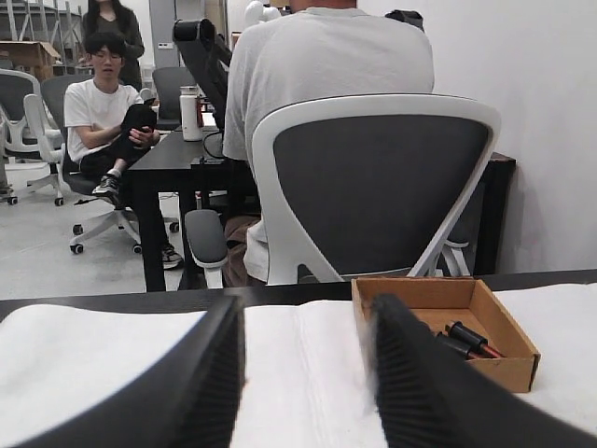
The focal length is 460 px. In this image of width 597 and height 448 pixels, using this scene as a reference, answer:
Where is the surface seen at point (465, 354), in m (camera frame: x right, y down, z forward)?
(0.163, 0.147, 0.455)

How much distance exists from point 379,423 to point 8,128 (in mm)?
3872

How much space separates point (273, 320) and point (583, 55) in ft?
3.546

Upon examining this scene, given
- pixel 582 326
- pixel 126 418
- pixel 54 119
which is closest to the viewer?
pixel 126 418

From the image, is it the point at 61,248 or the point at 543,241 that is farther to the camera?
the point at 61,248

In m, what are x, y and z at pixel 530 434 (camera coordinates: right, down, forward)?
(0.031, 0.031, 0.062)

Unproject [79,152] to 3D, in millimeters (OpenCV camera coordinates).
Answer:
(-1026, -240, 2169)

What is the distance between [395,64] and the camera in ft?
2.843

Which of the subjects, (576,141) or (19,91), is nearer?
(576,141)

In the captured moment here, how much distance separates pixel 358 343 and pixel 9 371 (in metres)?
0.347

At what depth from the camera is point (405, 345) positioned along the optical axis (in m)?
0.090

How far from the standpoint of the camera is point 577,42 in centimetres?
116.5

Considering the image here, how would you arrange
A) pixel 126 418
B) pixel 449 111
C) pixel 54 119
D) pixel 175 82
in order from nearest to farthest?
1. pixel 126 418
2. pixel 449 111
3. pixel 54 119
4. pixel 175 82

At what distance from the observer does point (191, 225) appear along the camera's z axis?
105.3cm

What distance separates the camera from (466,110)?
72.5 centimetres

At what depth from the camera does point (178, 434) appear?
62 mm

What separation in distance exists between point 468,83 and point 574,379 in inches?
57.76

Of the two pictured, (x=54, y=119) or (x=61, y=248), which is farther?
(x=61, y=248)

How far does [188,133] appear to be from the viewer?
5.807ft

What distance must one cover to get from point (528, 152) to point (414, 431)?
1.509 meters

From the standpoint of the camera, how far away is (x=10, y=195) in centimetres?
357.4

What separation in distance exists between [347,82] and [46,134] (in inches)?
79.01

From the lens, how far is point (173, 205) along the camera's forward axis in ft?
10.251
